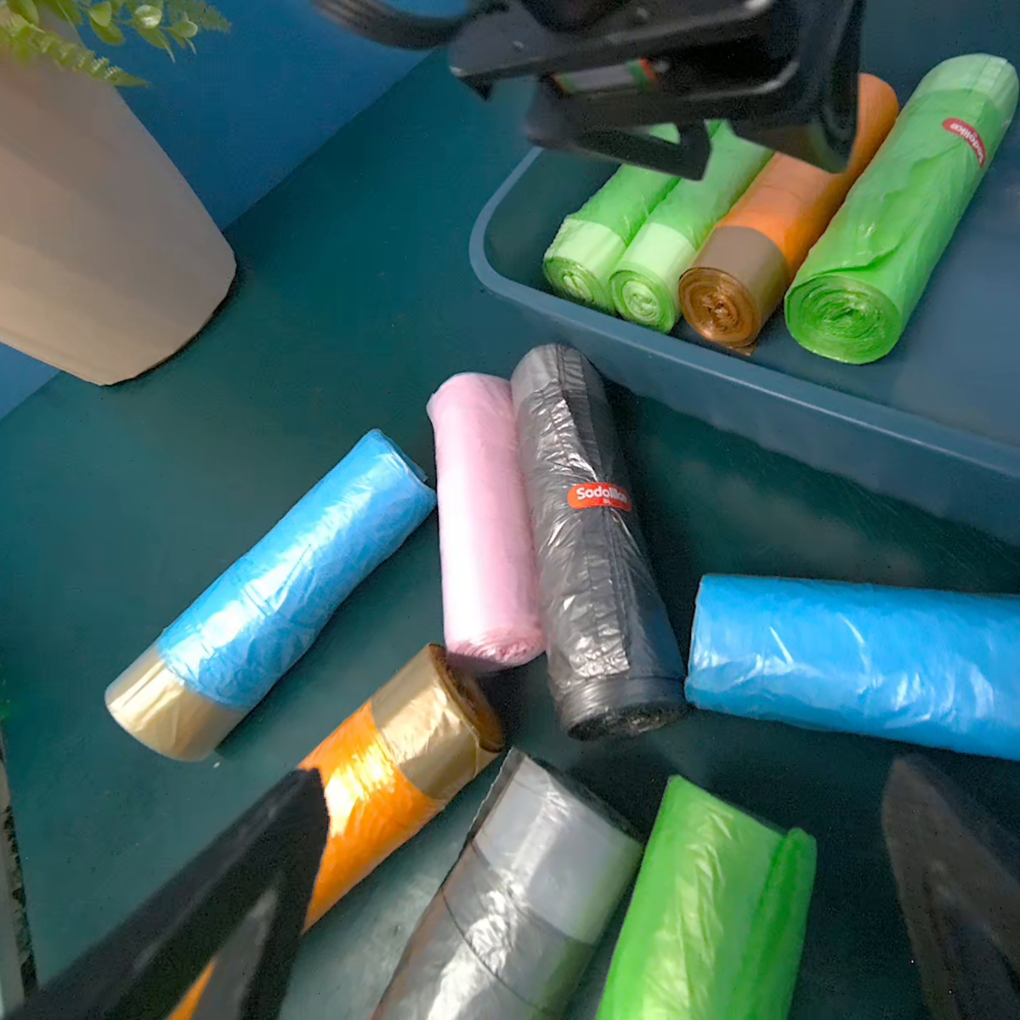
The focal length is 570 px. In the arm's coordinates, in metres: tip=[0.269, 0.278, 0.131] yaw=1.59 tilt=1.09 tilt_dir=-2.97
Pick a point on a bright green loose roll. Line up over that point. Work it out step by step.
Bright green loose roll: at (699, 909)
Spot straight below the gripper: (681, 859)
Error right in the picture: about 0.004 m
Error up in the picture: about -0.011 m
Picture right, in the arm's axes = (cos(yaw), sin(yaw)) = (cos(1.59), sin(1.59)) = (-0.019, 1.000)
Picture up, in the arm's axes = (-sin(yaw), cos(yaw)) = (-1.000, -0.019)
Move = error right * picture right + error up * picture up = 0.004 * (-0.019, 1.000) + (-0.011) * (-1.000, -0.019) = (0.011, 0.004) m
New position = tip + move = (0.269, 0.278) + (0.011, 0.004) = (0.280, 0.282) m
Distance to move = sqrt(0.011^2 + 0.004^2) = 0.012 m
Lined up before moving (within 0.02 m)? 0.012 < 0.02, so yes
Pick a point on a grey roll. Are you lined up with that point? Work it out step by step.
Grey roll: at (524, 892)
Spot straight below the gripper: (681, 859)
Error right in the picture: about -0.045 m
Error up in the picture: about -0.007 m
Picture right, in the arm's axes = (cos(yaw), sin(yaw)) = (cos(1.59), sin(1.59)) = (-0.019, 1.000)
Picture up, in the arm's axes = (-sin(yaw), cos(yaw)) = (-1.000, -0.019)
Move = error right * picture right + error up * picture up = -0.045 * (-0.019, 1.000) + (-0.007) * (-1.000, -0.019) = (0.008, -0.045) m
New position = tip + move = (0.269, 0.278) + (0.008, -0.045) = (0.277, 0.233) m
Distance to move = sqrt(0.008^2 + (-0.045)^2) = 0.046 m
Lined up (within 0.02 m)? 0.046 >= 0.02, so no
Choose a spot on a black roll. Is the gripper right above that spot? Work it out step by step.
Black roll: at (592, 546)
Spot straight below the gripper: (681, 859)
Error right in the picture: about -0.023 m
Error up in the picture: about 0.091 m
Picture right, in the arm's axes = (cos(yaw), sin(yaw)) = (cos(1.59), sin(1.59)) = (-0.019, 1.000)
Picture up, in the arm's axes = (-sin(yaw), cos(yaw)) = (-1.000, -0.019)
Move = error right * picture right + error up * picture up = -0.023 * (-0.019, 1.000) + 0.091 * (-1.000, -0.019) = (-0.091, -0.025) m
New position = tip + move = (0.269, 0.278) + (-0.091, -0.025) = (0.178, 0.253) m
Distance to move = sqrt((-0.091)^2 + (-0.025)^2) = 0.094 m
Lined up (within 0.02 m)? 0.094 >= 0.02, so no
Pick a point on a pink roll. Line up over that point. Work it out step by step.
Pink roll: at (484, 521)
Spot straight below the gripper: (681, 859)
Error right in the picture: about -0.073 m
Error up in the picture: about 0.115 m
Picture right, in the arm's axes = (cos(yaw), sin(yaw)) = (cos(1.59), sin(1.59)) = (-0.019, 1.000)
Picture up, in the arm's axes = (-sin(yaw), cos(yaw)) = (-1.000, -0.019)
Move = error right * picture right + error up * picture up = -0.073 * (-0.019, 1.000) + 0.115 * (-1.000, -0.019) = (-0.114, -0.075) m
New position = tip + move = (0.269, 0.278) + (-0.114, -0.075) = (0.155, 0.203) m
Distance to move = sqrt((-0.114)^2 + (-0.075)^2) = 0.136 m
Lined up before moving (within 0.02 m)? 0.136 >= 0.02, so no
